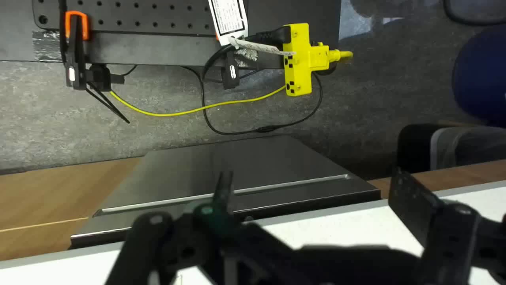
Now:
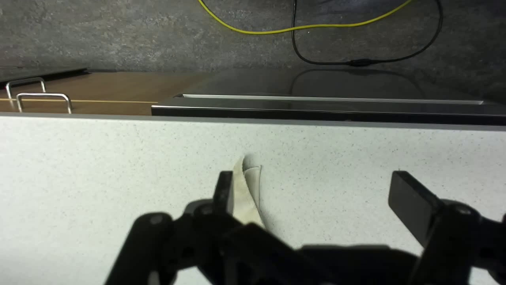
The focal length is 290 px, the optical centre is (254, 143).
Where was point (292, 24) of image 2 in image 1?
[203, 104]
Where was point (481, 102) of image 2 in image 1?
[346, 176]
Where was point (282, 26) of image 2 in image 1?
[194, 106]
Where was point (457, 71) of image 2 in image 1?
[342, 126]
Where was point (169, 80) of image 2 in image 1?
[87, 178]
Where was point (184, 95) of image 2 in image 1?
[103, 210]
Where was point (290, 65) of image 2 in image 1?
[207, 138]
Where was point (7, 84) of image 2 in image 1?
out of view
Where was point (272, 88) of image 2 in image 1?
[188, 182]
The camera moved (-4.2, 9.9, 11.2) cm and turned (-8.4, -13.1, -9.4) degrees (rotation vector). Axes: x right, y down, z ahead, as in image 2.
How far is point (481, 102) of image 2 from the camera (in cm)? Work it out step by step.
Match in image 1: (346, 176)
Lens distortion: small
Corrected for the turn = (346, 176) rotated by (8.4, 13.1, 9.4) degrees = (421, 156)
Disparity in x = 421 − 481 = -60 px
Pixels from centre = 421 − 254 = 167 px
Depth = (focal length × move right − pixels from centre × move ahead) / disparity = (290 × (-4.2) − 167 × 11.2) / (-60) = (-1218 − 1870.4) / (-60) = -3088.4 / (-60) = 51.5 cm
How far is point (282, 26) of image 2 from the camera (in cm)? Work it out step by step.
Match in image 1: (194, 106)
Lens distortion: small
Corrected for the turn = (194, 106) rotated by (8.4, 13.1, 9.4) degrees = (271, 59)
Disparity in y = 59 − 26 = 33 px
Pixels from centre = 59 − 143 = -84 px
Depth = (focal length × move down − pixels from centre × move ahead) / disparity = (290 × 9.9 − (-84) × 11.2) / 33 = (2871 − (-940.8)) / 33 = 3811.8 / 33 = 115.5 cm
